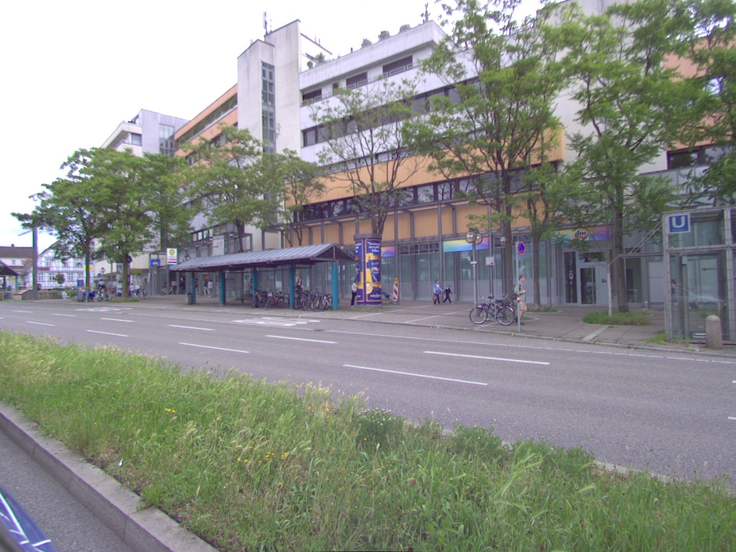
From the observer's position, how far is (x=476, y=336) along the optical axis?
1510cm

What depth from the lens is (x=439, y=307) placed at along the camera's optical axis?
27306 mm

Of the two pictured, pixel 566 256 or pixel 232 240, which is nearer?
pixel 566 256

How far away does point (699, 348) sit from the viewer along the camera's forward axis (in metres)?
11.3

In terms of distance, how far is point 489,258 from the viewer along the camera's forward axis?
90.8ft

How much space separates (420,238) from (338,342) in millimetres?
20863

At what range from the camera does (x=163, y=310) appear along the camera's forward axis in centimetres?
3047

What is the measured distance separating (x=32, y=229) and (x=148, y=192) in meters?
13.7

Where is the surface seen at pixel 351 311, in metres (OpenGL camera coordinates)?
(-0.94, -1.93, -25.65)

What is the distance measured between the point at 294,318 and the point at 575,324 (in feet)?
43.0

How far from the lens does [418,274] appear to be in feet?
110

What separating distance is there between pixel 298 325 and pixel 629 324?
511 inches

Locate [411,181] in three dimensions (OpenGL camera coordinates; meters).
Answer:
(3.26, 6.79, -33.81)

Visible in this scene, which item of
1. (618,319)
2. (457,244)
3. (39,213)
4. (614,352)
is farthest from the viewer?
(39,213)

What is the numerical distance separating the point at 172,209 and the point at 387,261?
1894 centimetres

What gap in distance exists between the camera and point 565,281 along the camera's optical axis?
27623 millimetres

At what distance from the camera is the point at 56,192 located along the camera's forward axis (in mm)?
38758

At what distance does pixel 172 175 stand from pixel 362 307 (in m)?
26.0

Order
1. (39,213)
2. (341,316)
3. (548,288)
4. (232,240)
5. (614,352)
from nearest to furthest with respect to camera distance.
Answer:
(614,352) < (341,316) < (548,288) < (39,213) < (232,240)

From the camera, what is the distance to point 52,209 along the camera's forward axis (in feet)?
119

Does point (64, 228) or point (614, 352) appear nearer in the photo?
point (614, 352)

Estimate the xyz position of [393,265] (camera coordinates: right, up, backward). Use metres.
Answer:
(1.96, 0.75, -34.86)

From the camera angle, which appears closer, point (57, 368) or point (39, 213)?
point (57, 368)
